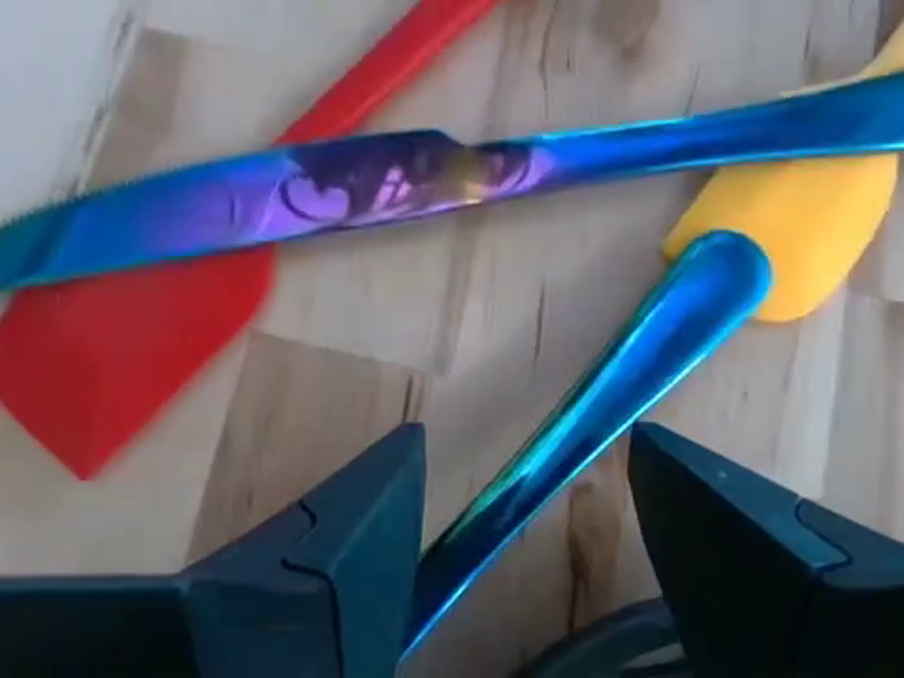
After applying np.flipud to the image, which would appear higher, the red spatula at x=104, y=339 or the yellow spatula at x=808, y=206?
the red spatula
Were the wrist camera rolled upside down about its lens axis, would the red spatula at x=104, y=339 show up to the right or left of the yellow spatula at x=808, y=206?
right
If the gripper moved a little to the left in this view, would it get closer to the yellow spatula at x=808, y=206?
no
The red spatula at x=104, y=339 would end up on which side, right or left, if the picture were turned through 180°?
right
